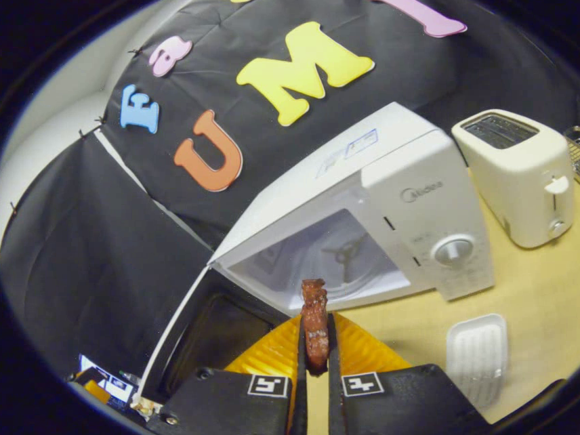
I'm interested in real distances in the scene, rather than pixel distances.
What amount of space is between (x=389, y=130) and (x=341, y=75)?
42.4 cm

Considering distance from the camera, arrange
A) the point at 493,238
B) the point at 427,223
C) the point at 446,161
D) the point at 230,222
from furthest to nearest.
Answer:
the point at 230,222
the point at 493,238
the point at 427,223
the point at 446,161

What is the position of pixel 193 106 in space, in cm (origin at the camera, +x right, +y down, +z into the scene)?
(-37.6, -48.2, 66.7)

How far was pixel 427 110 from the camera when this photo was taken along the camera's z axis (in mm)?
427

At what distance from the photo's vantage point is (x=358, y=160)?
0.202m

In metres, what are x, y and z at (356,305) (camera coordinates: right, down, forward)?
(0.122, 0.186, 0.363)

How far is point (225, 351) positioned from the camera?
0.297 meters

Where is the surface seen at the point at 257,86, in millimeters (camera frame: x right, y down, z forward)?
(-114, -474, 568)

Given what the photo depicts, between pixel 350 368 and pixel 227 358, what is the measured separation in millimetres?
328

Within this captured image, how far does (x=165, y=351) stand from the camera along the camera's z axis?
0.222 m

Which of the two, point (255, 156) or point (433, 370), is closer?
point (433, 370)

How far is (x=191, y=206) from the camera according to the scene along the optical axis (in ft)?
3.240

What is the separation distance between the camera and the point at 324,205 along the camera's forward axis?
8.80 inches

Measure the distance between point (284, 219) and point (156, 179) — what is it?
39.91 inches

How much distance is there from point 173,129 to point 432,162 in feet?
3.114

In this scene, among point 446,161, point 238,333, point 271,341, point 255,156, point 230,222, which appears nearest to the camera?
point 271,341

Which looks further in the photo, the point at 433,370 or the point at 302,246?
the point at 302,246

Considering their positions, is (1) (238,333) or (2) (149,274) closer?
(1) (238,333)

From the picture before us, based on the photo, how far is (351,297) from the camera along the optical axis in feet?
1.152

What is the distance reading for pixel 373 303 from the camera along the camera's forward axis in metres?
0.350

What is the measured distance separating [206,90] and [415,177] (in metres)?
0.794

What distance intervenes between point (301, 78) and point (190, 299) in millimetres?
677

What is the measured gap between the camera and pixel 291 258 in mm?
535
